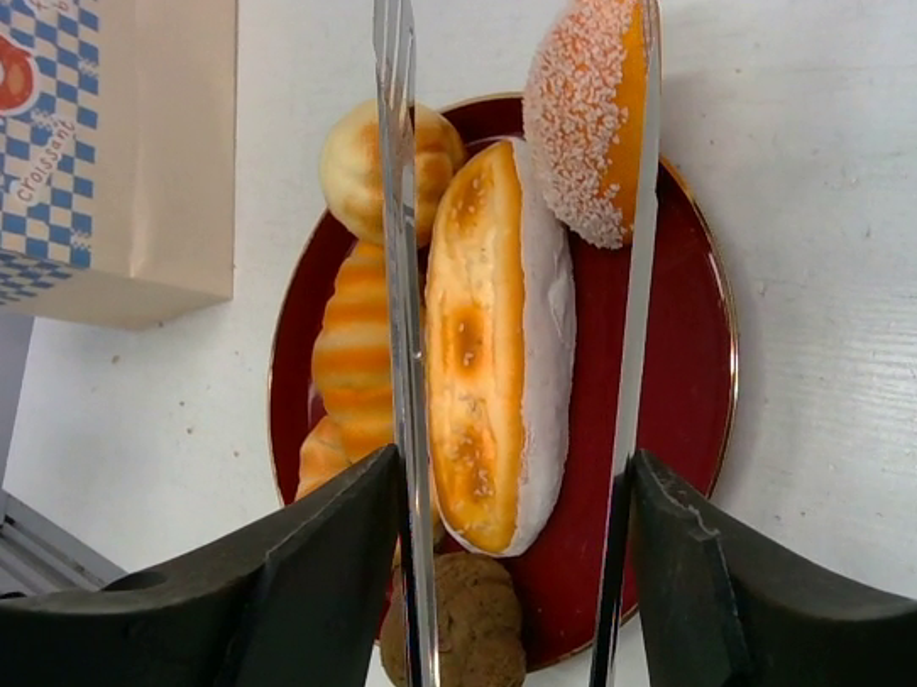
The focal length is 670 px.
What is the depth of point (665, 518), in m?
0.106
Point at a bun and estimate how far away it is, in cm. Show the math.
Pixel: (501, 290)
Opposite edges: (500, 141), (500, 555)
Apparent size = 555 - 141 = 414 px
True size ~ 20.4 cm
Depth = focal length * true size / apparent size = 670 * 20.4 / 414 = 33.0 cm
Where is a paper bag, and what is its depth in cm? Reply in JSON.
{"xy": [119, 65], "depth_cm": 44.6}
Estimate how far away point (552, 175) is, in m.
0.278
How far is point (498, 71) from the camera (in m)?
0.385
